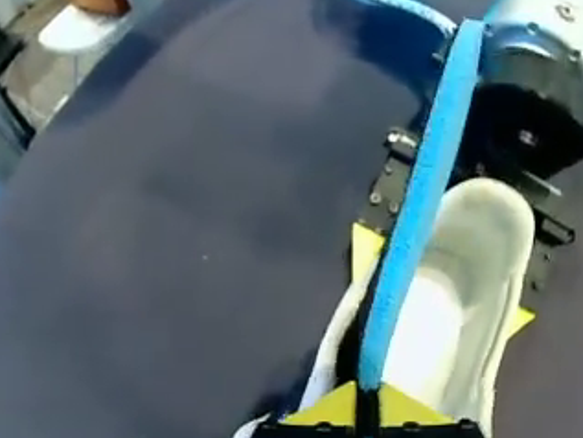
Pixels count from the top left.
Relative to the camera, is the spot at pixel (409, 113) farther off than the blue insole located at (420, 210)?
yes

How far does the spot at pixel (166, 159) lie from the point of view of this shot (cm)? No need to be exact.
Estimated at 31 centimetres.

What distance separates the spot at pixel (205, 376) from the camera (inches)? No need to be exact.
Close to 9 inches.

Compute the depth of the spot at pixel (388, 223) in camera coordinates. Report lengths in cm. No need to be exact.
It's roughly 21 centimetres from the lens.

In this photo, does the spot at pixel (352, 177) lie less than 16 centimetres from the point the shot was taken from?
no

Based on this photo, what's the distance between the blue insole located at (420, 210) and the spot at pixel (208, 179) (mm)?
Looks like 221 millimetres.

